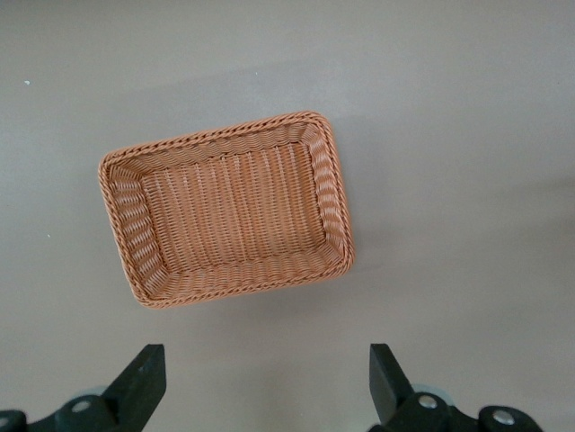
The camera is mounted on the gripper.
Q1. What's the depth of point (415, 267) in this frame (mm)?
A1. 579

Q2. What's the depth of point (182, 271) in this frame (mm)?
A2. 585

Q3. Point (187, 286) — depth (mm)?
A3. 557

